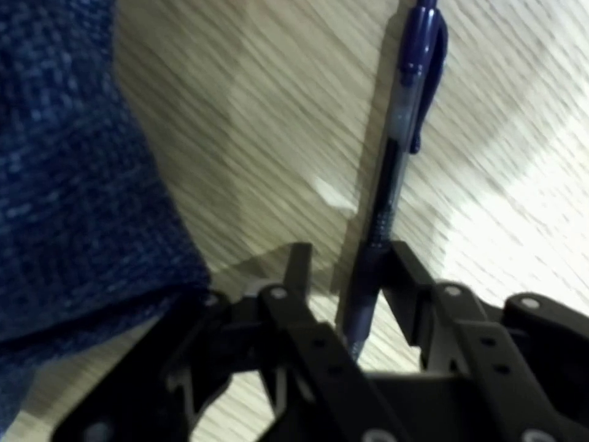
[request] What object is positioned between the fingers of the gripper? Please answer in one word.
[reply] Pen
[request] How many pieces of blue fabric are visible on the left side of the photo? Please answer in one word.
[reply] One
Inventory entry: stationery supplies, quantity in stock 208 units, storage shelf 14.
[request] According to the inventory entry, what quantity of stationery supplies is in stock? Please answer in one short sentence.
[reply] The quantity in stock is 208 units.
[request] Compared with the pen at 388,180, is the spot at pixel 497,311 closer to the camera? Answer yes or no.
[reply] yes
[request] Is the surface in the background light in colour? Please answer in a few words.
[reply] Yes, it is light.
